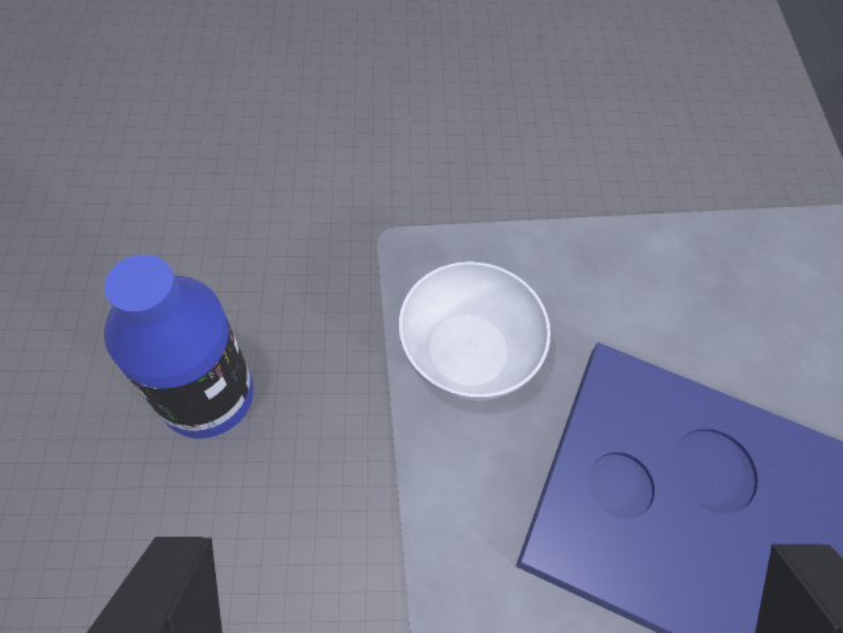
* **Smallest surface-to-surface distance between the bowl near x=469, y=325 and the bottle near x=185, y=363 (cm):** 9.3
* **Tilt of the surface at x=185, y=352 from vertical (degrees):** 31
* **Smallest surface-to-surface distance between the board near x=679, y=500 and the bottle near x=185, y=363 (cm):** 18.4
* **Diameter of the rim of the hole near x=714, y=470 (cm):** 5.1
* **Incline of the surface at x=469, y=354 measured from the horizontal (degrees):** 0
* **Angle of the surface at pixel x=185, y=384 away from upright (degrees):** 0
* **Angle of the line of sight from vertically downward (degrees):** 28
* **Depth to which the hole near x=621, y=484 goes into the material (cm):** 0.4
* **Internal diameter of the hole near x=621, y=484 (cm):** 3.9
